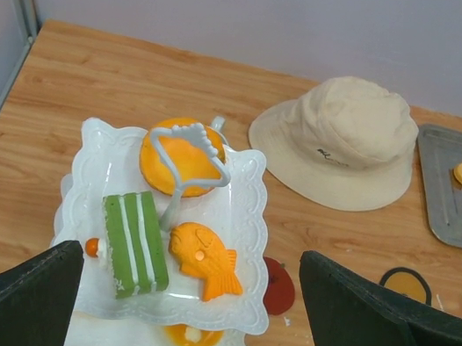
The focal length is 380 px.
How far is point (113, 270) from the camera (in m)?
0.231
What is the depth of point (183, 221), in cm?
27.6
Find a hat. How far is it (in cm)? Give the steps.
Pixel: (336, 136)
Opposite edges: (279, 180), (410, 116)
Span in pixels = √((410 − 279)² + (180 − 116)²) = 146 px
Physical span ≈ 22.0 cm
Distance from the camera = focal length × physical span ÷ span in pixels = 380 × 22.0 ÷ 146 = 57.3 cm
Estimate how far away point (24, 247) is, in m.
0.508
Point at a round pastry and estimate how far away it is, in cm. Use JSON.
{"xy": [189, 158], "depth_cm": 26.7}
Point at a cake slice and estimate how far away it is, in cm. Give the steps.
Pixel: (132, 219)
Opposite edges: (127, 194), (143, 292)
Span in pixels = √((143 − 127)² + (292 − 194)²) = 99 px
Physical span ≈ 6.5 cm
Distance from the camera = focal length × physical span ÷ span in pixels = 380 × 6.5 ÷ 99 = 24.9 cm
